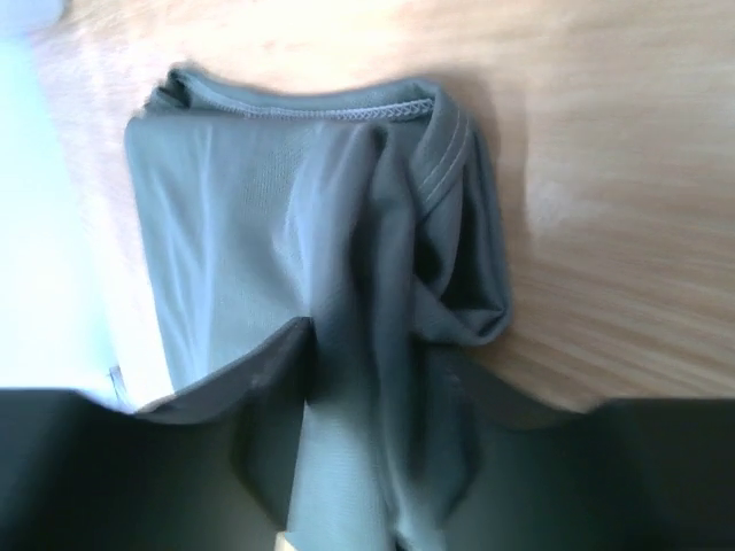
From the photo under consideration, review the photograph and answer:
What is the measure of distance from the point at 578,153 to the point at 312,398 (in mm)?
94

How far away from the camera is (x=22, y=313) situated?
0.64m

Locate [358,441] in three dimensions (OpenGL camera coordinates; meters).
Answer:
(-0.003, -0.046, -0.124)

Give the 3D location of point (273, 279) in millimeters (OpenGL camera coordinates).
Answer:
(-33, -2, -157)

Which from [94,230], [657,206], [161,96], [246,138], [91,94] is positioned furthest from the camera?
[94,230]

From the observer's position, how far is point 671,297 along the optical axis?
0.09 metres

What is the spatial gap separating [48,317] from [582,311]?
77.4 cm

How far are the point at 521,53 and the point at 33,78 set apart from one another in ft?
2.12

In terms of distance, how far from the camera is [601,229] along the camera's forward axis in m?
0.10

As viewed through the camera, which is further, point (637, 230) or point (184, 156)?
point (184, 156)

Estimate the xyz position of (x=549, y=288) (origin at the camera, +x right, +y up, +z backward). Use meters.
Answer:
(0.044, -0.003, -0.111)

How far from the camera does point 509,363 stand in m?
0.13

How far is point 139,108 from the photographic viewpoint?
292mm

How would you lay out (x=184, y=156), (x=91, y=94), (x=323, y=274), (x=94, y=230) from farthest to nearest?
(x=94, y=230)
(x=91, y=94)
(x=184, y=156)
(x=323, y=274)

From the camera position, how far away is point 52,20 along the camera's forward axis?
0.35m

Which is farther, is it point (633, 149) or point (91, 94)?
point (91, 94)

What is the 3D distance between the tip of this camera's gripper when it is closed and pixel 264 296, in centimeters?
3.8

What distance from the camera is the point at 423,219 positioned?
112 millimetres

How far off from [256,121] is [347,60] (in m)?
0.04

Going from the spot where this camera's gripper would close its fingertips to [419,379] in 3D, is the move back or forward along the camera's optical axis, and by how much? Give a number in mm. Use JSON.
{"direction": "back", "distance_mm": 31}

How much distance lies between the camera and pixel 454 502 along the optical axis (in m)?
0.07

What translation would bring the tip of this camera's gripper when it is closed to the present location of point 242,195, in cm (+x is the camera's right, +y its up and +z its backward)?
(-4.3, 4.7, -1.3)

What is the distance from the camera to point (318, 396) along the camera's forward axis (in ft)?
0.42

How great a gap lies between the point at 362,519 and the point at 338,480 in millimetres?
14

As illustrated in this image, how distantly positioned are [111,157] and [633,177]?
1.314 feet

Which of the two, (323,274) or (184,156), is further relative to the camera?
(184,156)

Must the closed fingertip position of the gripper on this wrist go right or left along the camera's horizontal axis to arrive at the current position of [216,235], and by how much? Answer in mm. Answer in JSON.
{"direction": "left", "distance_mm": 56}
